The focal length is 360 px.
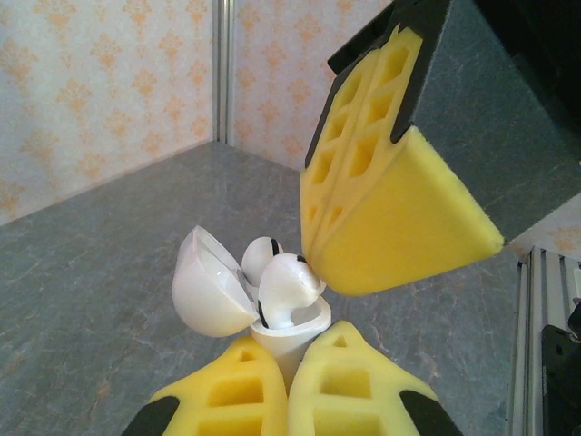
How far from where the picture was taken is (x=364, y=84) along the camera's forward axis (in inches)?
3.84

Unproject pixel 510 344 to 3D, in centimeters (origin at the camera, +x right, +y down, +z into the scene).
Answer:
(29.0, 16.3, 45.7)

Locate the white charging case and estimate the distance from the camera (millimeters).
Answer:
[276,350], 84 millimeters

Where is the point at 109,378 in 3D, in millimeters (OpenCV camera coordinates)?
(-181, 163, 363)

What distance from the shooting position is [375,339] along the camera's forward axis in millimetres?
441

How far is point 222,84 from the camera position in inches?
32.81

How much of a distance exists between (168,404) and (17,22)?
0.619 metres

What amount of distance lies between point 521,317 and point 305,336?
0.547 meters

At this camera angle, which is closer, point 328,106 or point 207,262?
point 207,262

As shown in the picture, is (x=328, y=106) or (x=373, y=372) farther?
(x=328, y=106)

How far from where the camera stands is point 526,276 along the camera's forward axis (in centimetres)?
59.3

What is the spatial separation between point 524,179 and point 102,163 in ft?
2.352

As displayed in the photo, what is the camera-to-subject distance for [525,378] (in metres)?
0.419

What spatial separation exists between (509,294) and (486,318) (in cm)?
7.9

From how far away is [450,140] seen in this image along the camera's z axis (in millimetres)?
70

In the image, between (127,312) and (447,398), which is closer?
(447,398)

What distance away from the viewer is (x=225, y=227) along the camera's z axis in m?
0.596

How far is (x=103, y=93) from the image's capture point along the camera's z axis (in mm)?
619
